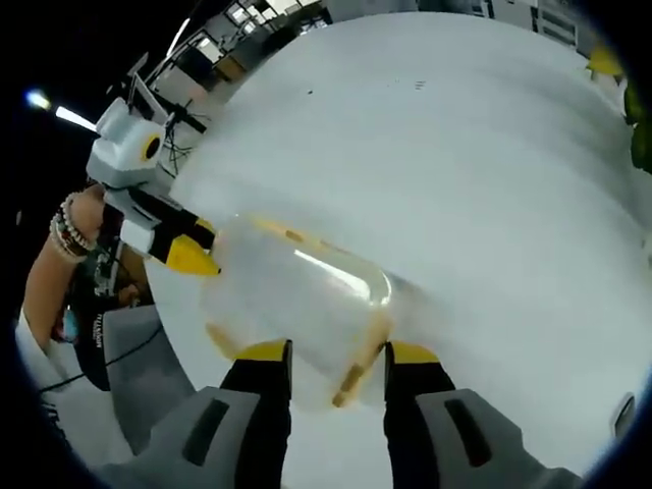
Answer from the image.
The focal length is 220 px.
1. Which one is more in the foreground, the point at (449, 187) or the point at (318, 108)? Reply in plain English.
Of the point at (449, 187) and the point at (318, 108), the shallower in depth is the point at (449, 187).
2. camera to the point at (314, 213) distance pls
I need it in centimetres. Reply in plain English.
The estimated depth of the point at (314, 213) from the camera is 23.8 centimeters.
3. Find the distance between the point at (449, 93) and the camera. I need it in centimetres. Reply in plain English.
The point at (449, 93) appears at a camera distance of 20.3 centimeters.
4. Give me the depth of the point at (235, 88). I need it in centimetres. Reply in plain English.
The range from the camera to the point at (235, 88) is 284.6 centimeters.
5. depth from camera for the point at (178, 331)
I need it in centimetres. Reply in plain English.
In this image, the depth of the point at (178, 331) is roughly 31.5 centimeters.
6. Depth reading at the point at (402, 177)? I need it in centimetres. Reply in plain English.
The point at (402, 177) appears at a camera distance of 20.2 centimeters.
